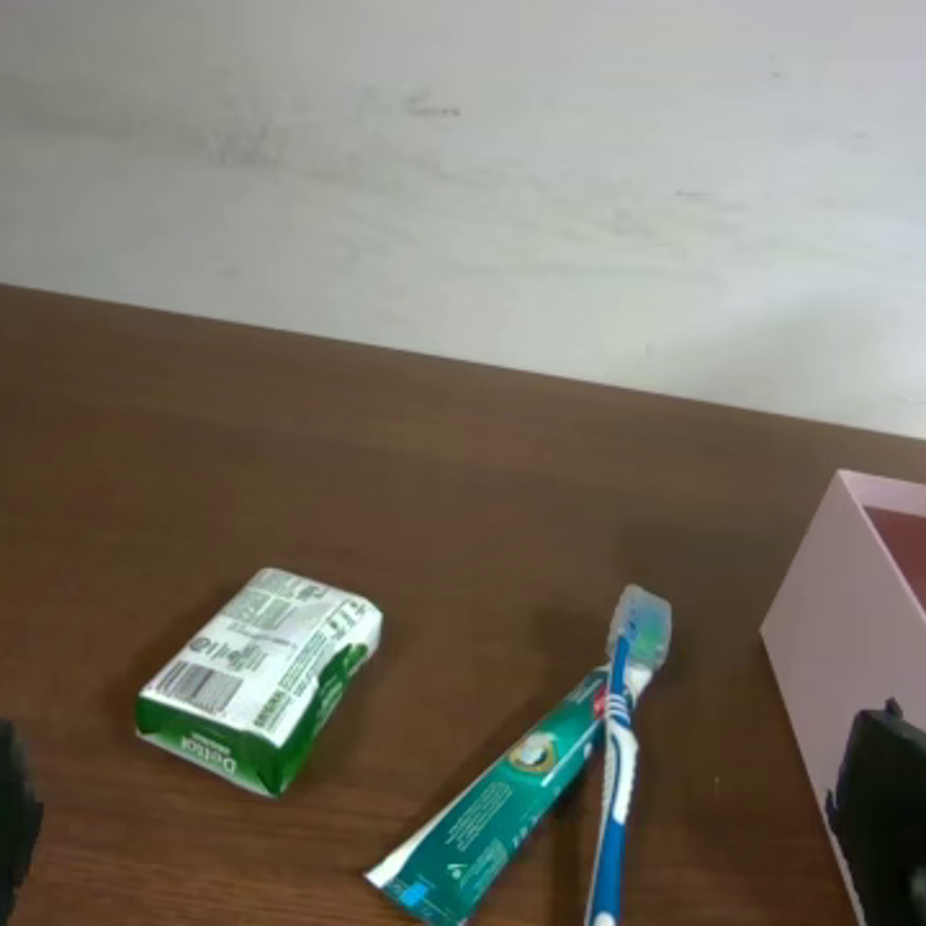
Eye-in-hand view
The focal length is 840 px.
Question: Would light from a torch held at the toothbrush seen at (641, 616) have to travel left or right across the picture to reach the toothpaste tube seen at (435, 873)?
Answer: left

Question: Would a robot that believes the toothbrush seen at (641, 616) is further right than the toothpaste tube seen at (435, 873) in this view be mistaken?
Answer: no

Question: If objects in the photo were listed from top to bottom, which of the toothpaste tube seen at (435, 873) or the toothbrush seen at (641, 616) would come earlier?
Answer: the toothbrush

